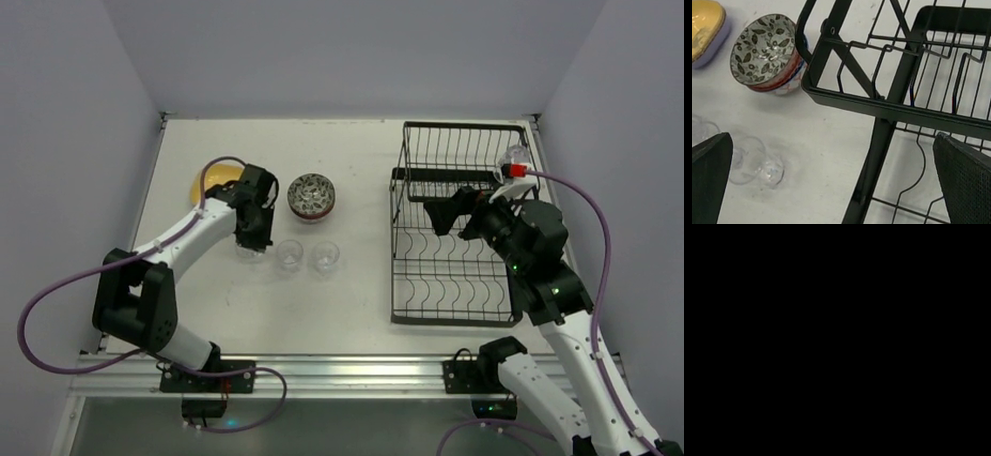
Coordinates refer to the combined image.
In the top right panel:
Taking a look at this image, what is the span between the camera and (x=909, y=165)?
41.4cm

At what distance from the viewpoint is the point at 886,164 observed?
1.398 ft

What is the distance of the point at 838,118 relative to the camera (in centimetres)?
49.3

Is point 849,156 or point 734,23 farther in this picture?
point 734,23

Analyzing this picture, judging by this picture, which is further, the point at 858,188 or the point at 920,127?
the point at 920,127

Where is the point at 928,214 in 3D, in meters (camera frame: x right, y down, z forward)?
(0.094, 0.110, 0.382)

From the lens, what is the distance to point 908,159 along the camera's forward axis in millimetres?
417

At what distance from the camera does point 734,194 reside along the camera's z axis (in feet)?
1.667

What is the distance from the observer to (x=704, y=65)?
651mm

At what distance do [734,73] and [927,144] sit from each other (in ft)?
0.945

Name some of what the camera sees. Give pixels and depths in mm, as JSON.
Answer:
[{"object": "yellow plate", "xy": [696, 28], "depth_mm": 686}, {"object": "lavender plate", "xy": [705, 56], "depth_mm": 624}, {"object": "patterned bowl", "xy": [766, 50], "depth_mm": 538}]

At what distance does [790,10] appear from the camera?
0.624m

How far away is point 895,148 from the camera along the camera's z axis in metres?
0.430

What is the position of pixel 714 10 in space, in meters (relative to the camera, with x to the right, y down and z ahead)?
(-0.249, -0.198, 0.654)

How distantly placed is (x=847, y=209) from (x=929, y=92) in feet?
0.604

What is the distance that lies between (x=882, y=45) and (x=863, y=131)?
5.39 inches

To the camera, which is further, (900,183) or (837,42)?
(900,183)

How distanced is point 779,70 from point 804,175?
164 mm
